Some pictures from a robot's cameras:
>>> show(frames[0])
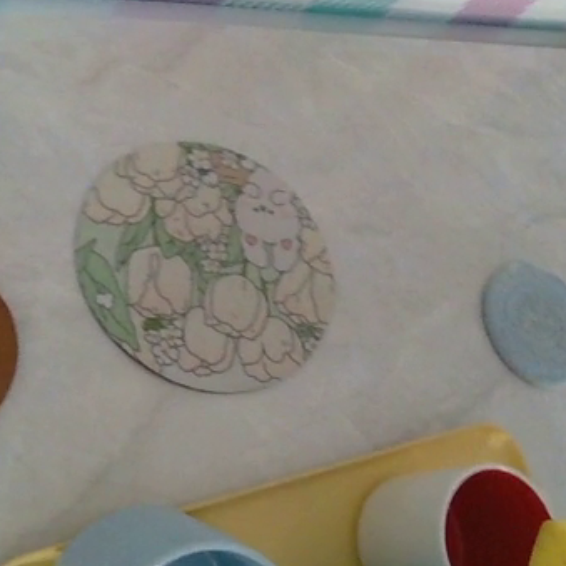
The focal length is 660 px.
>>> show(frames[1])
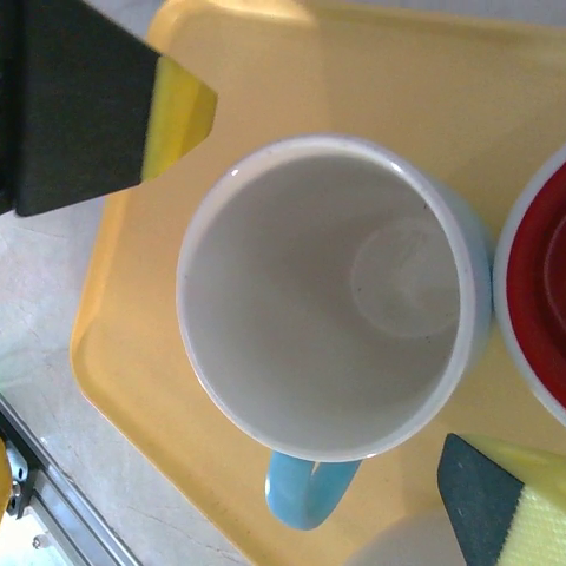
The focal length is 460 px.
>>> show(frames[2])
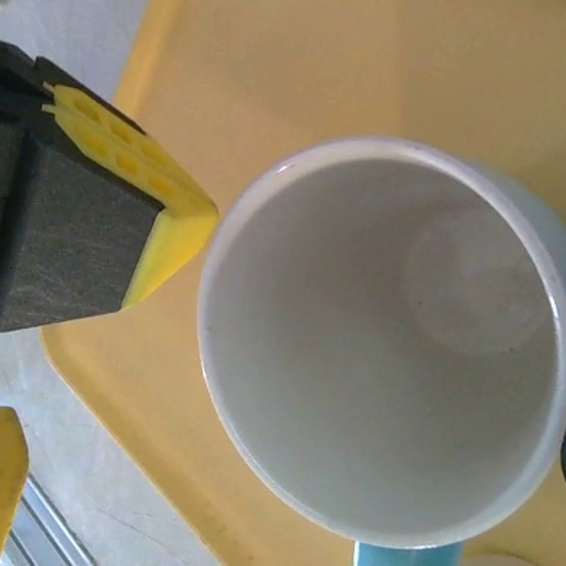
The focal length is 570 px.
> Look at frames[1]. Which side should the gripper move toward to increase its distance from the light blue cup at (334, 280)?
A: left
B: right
A
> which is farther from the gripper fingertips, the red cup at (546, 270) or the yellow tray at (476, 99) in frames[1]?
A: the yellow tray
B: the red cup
A
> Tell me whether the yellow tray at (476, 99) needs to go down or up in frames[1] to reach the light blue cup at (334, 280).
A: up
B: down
B
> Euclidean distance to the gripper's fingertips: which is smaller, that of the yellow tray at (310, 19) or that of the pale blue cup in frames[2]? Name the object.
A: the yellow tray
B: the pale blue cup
B
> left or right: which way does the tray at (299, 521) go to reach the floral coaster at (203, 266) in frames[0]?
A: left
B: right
A
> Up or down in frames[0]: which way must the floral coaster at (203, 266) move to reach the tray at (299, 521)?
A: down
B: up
A
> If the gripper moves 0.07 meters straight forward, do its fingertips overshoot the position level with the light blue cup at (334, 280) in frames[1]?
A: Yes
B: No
B
